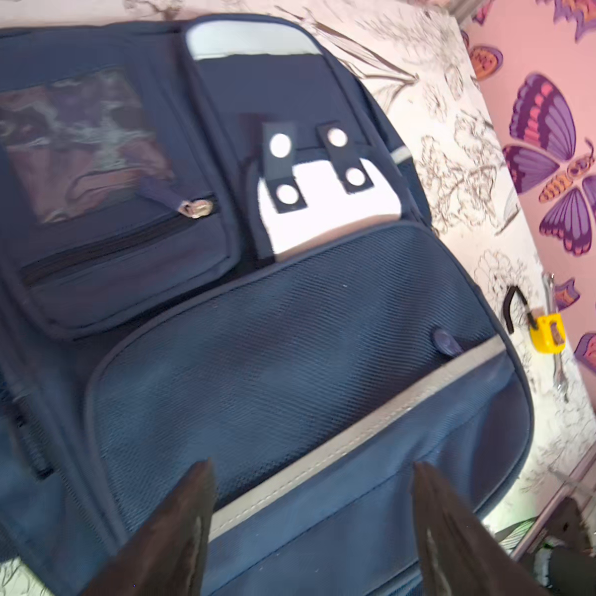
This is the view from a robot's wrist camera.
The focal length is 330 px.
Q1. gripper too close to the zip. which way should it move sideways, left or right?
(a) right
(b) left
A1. a

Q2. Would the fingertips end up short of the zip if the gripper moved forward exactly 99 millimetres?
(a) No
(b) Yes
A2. b

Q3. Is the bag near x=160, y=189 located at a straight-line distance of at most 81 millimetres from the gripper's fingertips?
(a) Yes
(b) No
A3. b

